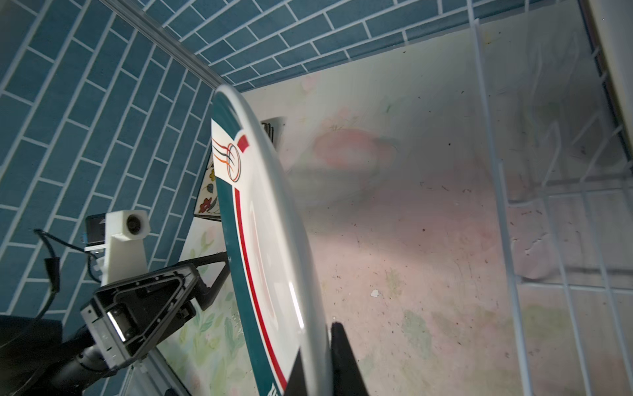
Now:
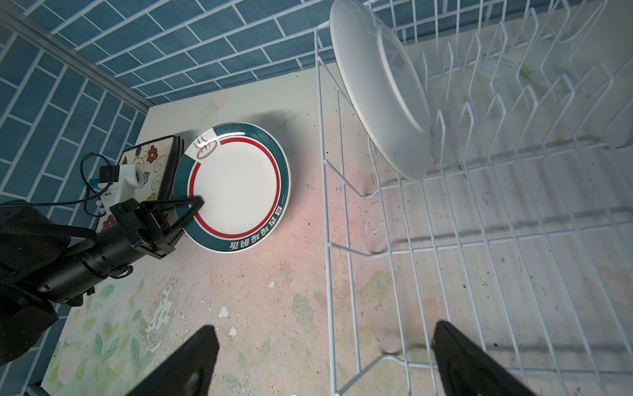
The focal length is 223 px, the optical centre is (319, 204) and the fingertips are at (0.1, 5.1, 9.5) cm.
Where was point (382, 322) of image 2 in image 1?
[541, 373]
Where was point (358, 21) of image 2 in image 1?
out of view
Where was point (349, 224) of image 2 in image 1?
[485, 237]
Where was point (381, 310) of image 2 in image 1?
[539, 357]
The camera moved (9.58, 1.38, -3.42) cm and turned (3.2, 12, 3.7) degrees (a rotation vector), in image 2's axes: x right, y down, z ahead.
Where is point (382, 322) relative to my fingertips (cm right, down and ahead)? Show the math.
Same point in image 1: (541, 373)
Lens distortion: small
Without the rotation = (541, 373) rotated by (-3.2, -12, -3.7) degrees = (478, 351)
Parallax in x = 478 - 382 = 96 px
Pixels from centre = 478 - 319 = 159 px
Depth = (focal length · move right - pixels from centre · move ahead) / parallax = (223 · 9.58 - 159 · (-3.42)) / 96 = (2136.34 - (-543.78)) / 96 = 2680.12 / 96 = 27.9 cm
Right of the camera ≈ 7.9 cm
Down from the camera ≈ 13.7 cm
Offset = (right, down, depth) - fingertips = (7.9, 13.7, 27.9) - (0.1, 5.1, 9.5) = (7.8, 8.6, 18.4) cm
Between the fingers? no
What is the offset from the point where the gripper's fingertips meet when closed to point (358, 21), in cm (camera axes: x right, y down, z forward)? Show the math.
Same point in image 1: out of view, so can't triangulate
Estimated depth ≈ 20.7 cm
Right of the camera ≈ 3.6 cm
Down from the camera ≈ -16.0 cm
Offset = (right, down, depth) - fingertips = (3.6, -16.0, 20.7) - (0.1, 5.1, 9.5) = (3.5, -21.1, 11.2) cm
Between the fingers? no
